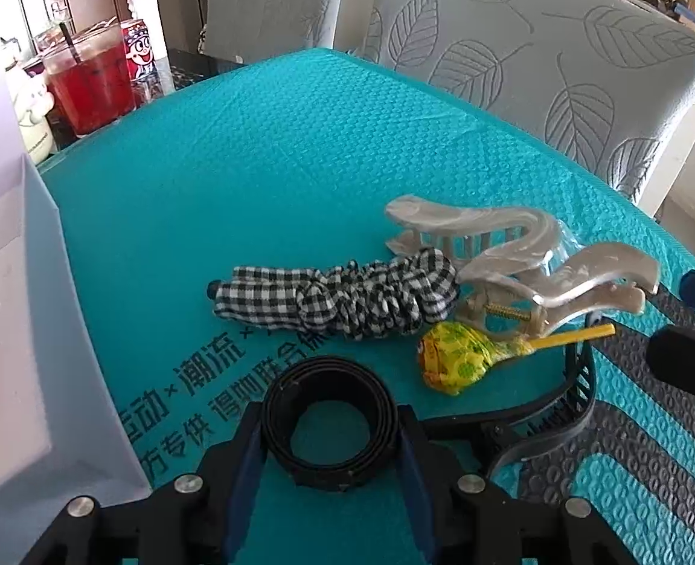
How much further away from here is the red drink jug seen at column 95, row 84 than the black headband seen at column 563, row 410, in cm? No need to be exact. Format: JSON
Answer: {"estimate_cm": 13}
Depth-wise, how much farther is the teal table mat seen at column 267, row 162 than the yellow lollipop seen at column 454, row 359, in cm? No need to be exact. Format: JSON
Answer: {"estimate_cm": 11}
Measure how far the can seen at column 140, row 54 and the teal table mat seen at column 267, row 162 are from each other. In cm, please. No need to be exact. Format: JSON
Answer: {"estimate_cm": 38}
